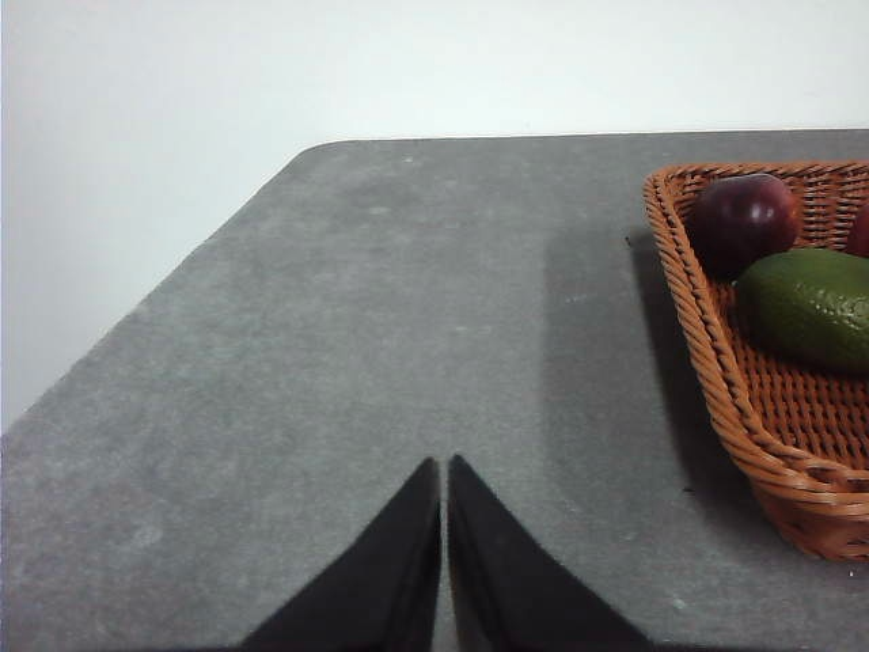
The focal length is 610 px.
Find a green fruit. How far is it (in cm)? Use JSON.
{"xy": [801, 298], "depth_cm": 28.8}
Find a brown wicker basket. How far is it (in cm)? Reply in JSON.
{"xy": [792, 424], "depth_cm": 27.5}
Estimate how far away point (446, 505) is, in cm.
25.6
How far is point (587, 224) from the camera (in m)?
0.492
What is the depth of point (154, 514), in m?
0.267
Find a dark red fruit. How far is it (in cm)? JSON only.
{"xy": [743, 220], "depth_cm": 35.4}
